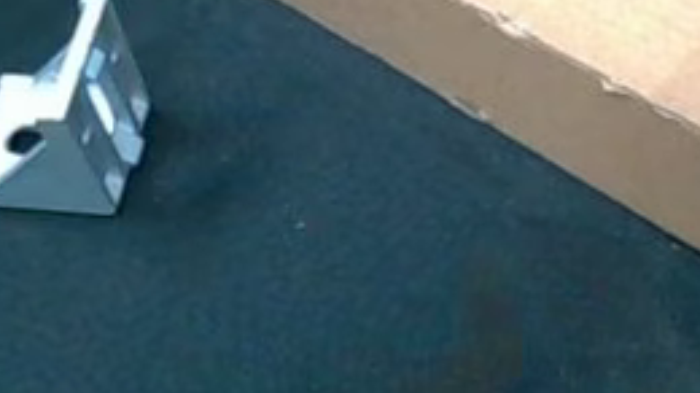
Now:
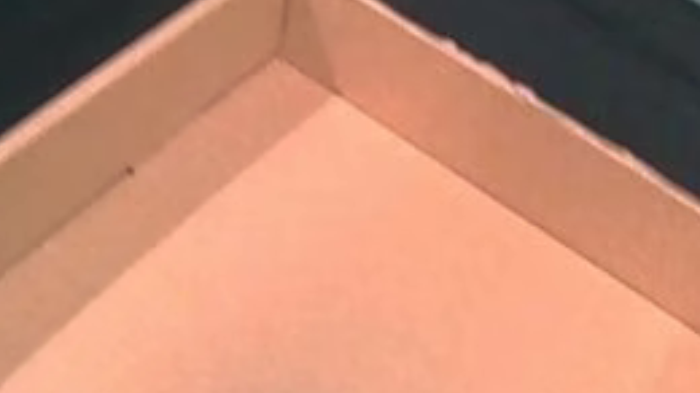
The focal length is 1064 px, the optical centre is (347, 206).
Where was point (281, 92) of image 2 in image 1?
out of view
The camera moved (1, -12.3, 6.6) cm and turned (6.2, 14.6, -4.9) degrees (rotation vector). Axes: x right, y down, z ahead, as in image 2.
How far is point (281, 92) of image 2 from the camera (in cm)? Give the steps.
In image 1: out of view, so can't triangulate
Estimated depth ≈ 32.0 cm
